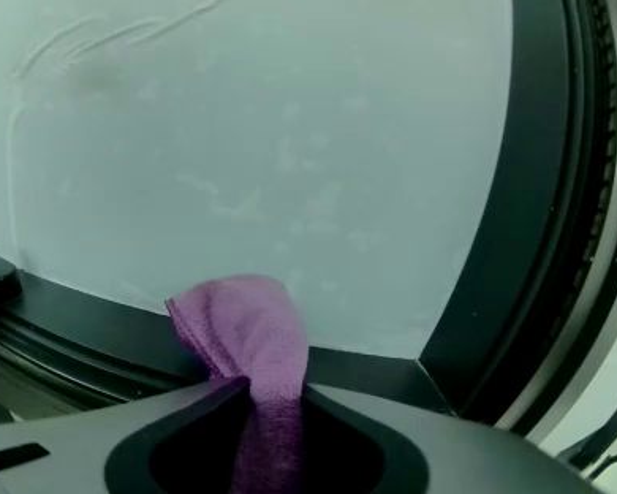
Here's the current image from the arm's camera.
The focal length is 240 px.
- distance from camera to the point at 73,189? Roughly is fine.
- about 5 in
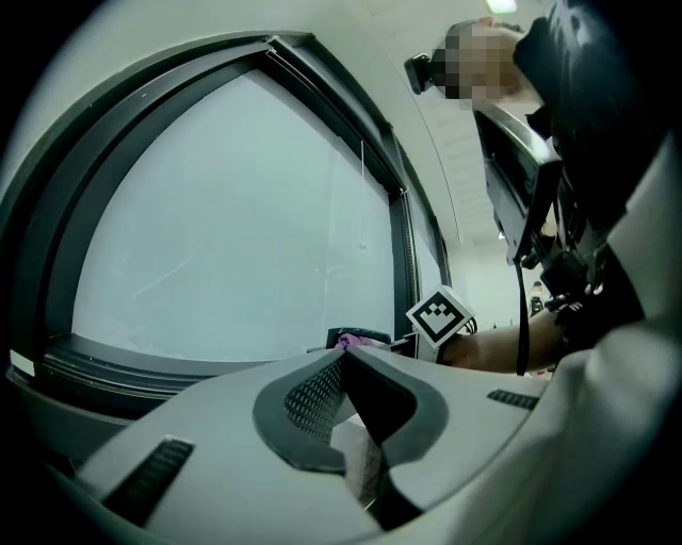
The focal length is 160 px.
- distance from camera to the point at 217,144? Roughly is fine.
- about 8 in
